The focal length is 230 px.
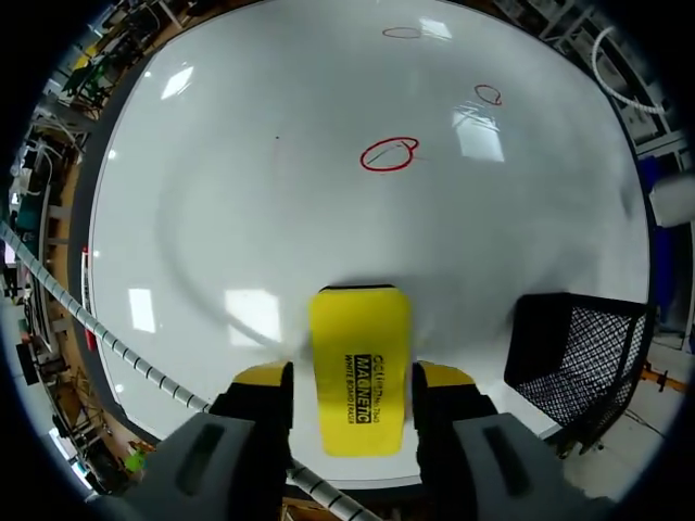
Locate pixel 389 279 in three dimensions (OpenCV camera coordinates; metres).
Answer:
(0.021, 0.008, 0.134)

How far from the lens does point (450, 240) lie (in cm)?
13.3

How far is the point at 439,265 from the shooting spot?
133mm

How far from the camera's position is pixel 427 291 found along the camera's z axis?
0.438 ft

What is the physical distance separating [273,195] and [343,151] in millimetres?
53

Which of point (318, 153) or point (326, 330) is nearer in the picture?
point (326, 330)

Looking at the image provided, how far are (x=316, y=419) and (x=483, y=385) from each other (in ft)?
0.411

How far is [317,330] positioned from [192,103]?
0.749 ft

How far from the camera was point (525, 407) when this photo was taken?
0.439ft

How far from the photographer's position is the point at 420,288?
0.134 meters

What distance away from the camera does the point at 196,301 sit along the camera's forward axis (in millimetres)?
134

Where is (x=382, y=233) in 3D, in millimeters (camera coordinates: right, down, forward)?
(17, -19, 133)

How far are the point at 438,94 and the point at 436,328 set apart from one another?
0.566 ft

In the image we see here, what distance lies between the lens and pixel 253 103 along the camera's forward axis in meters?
0.133

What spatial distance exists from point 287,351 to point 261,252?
0.211ft

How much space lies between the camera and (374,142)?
133mm

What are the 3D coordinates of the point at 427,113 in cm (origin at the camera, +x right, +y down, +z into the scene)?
(5.3, -11.0, 13.2)

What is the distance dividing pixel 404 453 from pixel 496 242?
17.6 centimetres

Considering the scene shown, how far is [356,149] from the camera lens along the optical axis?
0.133 m
